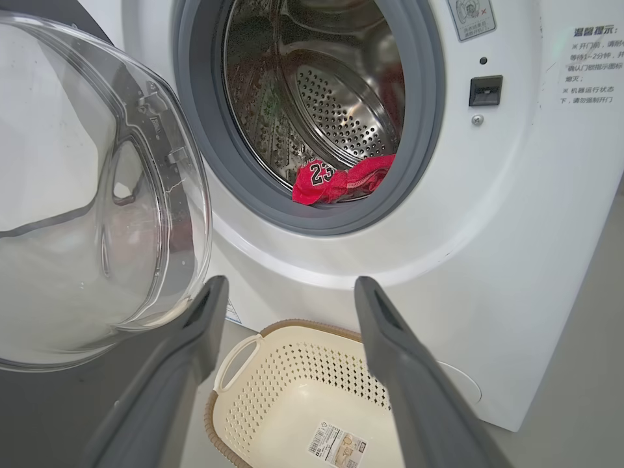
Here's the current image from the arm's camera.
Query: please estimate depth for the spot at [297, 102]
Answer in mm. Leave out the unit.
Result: 812
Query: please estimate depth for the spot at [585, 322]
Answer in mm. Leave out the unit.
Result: 633
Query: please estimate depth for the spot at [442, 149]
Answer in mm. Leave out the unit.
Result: 322
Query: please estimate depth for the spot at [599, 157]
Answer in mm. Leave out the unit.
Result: 249
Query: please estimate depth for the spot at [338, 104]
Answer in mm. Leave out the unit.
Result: 753
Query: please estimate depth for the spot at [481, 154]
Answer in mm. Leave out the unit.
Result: 306
